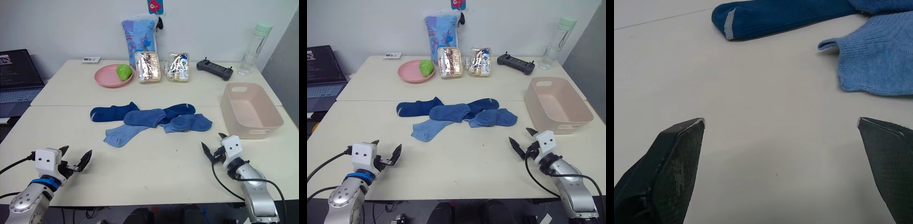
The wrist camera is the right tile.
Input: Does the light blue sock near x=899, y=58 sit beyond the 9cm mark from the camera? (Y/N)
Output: Y
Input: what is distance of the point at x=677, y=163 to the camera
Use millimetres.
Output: That's 70mm.
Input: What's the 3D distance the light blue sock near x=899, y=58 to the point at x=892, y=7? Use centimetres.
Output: Roughly 7.7cm in a straight line.
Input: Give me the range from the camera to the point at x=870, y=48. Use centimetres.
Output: It's about 15.0cm away.
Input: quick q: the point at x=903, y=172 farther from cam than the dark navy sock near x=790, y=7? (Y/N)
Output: N
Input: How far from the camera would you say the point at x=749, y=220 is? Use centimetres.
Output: Maybe 10.0cm.
